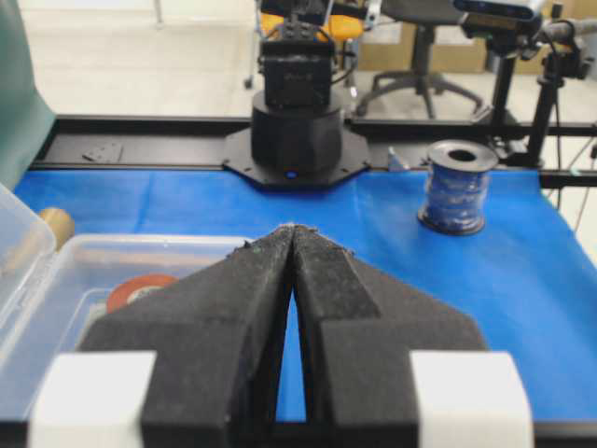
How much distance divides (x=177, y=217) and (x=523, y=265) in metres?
0.41

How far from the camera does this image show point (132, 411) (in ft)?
0.24

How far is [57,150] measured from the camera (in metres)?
0.92

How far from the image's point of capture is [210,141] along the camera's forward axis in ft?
3.16

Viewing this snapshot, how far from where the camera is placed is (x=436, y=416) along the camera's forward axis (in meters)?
0.07

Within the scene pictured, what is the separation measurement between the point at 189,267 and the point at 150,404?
1.381ft

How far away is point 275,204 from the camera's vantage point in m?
0.78

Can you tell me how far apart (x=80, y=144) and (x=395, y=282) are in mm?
911

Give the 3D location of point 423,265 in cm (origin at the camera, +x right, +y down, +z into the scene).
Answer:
(15.2, 5.1, 66.3)

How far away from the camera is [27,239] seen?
613 millimetres

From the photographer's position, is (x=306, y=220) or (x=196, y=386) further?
(x=306, y=220)

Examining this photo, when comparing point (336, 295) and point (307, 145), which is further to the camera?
point (307, 145)

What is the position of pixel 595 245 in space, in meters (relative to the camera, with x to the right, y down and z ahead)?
(0.380, 0.031, 0.730)

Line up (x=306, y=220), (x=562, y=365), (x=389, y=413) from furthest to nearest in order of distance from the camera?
(x=306, y=220) → (x=562, y=365) → (x=389, y=413)

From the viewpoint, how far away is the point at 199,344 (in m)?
0.08

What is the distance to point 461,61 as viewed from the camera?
11.420 feet

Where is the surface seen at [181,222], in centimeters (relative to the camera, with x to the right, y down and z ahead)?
(-13.1, 0.3, 73.4)

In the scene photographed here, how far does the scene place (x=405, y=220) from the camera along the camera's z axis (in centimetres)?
74.7

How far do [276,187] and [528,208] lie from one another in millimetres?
335

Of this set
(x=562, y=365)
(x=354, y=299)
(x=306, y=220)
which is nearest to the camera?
(x=354, y=299)

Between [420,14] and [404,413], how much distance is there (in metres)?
2.69

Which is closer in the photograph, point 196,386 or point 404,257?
point 196,386

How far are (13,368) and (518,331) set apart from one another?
444mm
